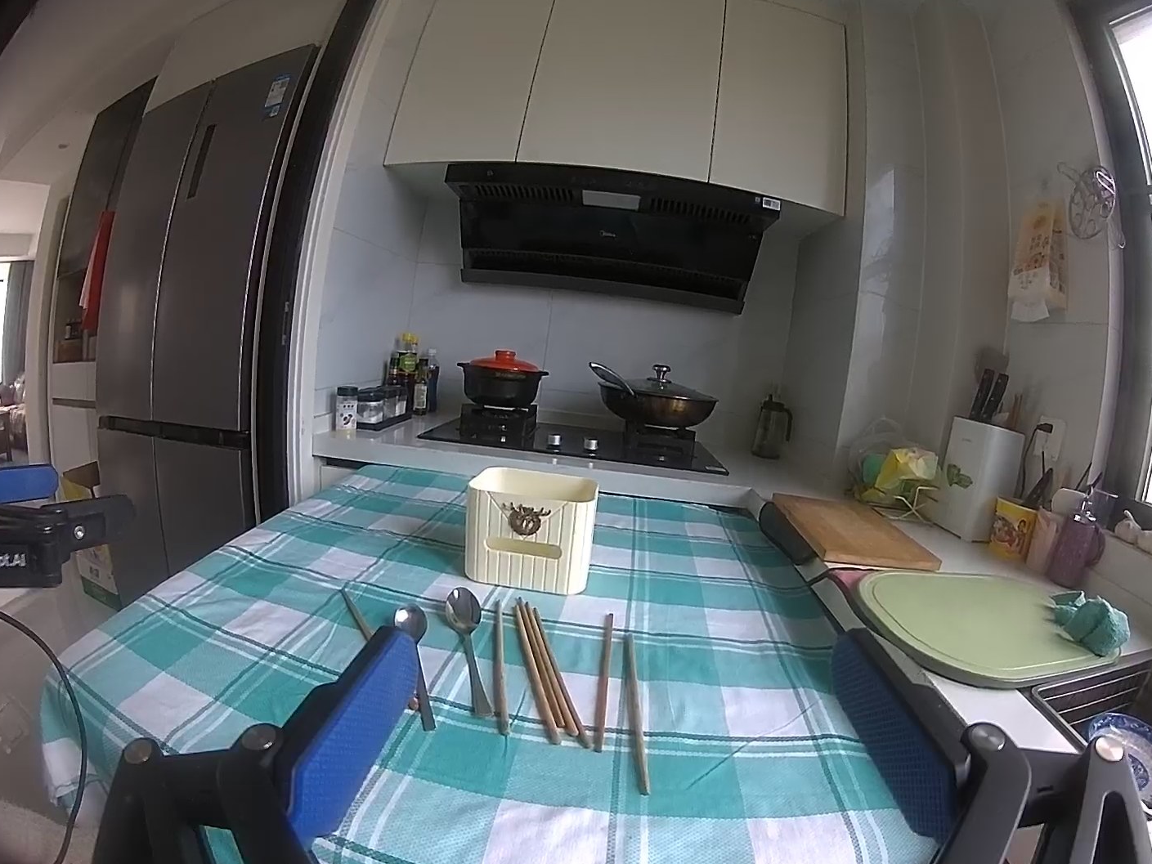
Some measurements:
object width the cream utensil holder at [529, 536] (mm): 159
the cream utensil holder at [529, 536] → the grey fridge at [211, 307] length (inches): 42
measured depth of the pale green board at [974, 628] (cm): 46
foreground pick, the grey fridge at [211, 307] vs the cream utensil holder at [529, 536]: cream utensil holder
